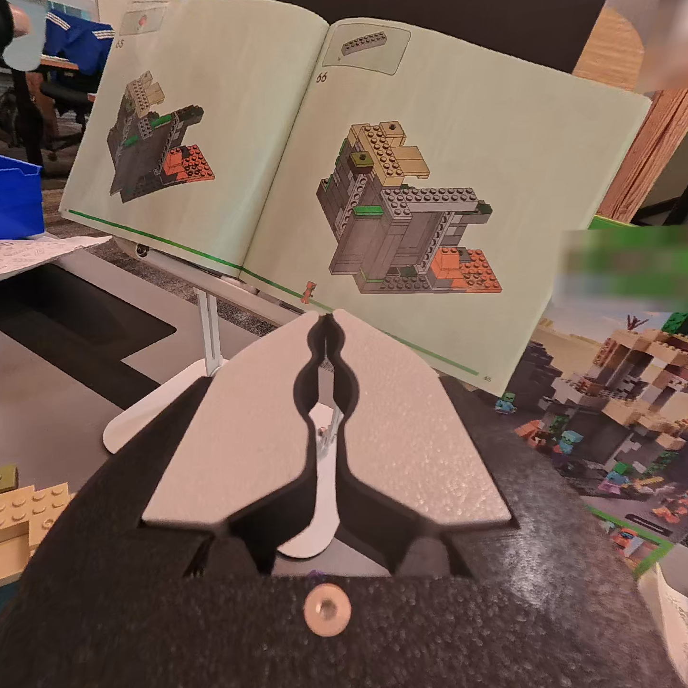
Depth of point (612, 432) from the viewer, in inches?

11.9in

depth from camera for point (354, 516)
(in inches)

2.9in

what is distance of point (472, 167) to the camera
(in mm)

222mm

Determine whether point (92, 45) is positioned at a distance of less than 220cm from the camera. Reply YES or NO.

NO

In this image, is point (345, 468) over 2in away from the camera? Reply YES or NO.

YES

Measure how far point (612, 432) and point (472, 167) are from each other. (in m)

0.227m

